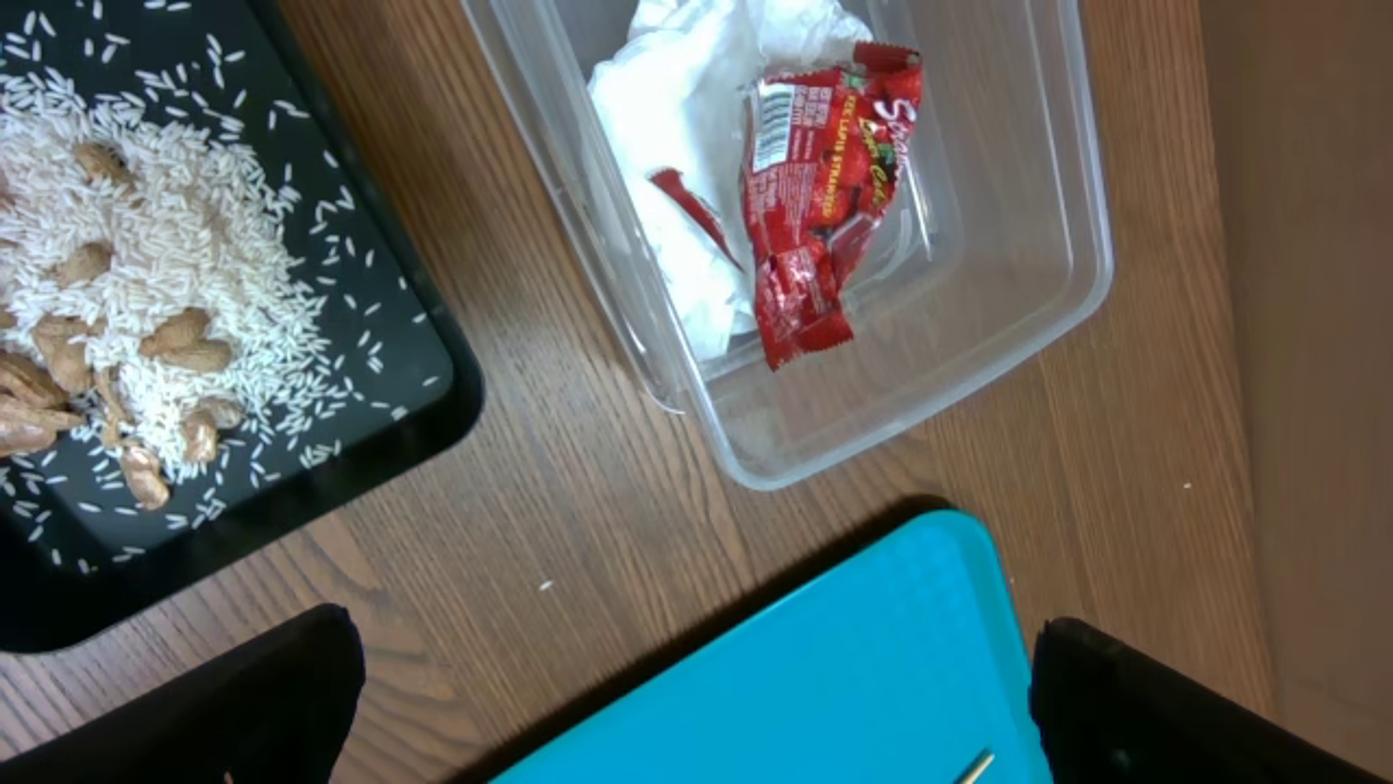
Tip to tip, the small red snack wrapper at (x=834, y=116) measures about 113 millimeters.
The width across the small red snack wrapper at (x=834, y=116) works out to 60 millimeters.
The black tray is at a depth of 275 millimeters.
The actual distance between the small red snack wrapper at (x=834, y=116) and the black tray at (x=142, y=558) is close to 319 millimeters.
